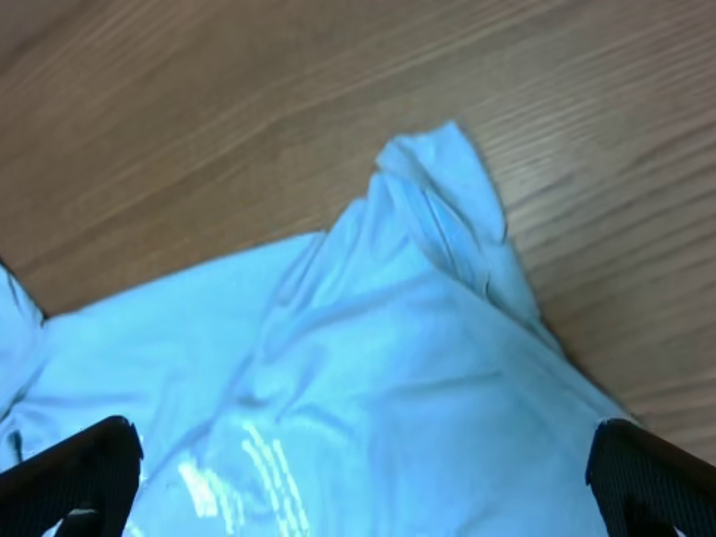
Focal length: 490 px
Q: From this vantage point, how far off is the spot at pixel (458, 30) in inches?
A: 10.8
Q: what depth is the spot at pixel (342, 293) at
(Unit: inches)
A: 11.8
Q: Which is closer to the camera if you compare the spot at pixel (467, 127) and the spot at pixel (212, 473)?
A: spot at pixel (467, 127)
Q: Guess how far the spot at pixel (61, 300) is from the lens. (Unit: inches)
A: 14.7
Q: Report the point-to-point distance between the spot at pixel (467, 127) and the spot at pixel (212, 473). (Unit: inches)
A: 11.0
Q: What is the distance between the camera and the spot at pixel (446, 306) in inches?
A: 11.0
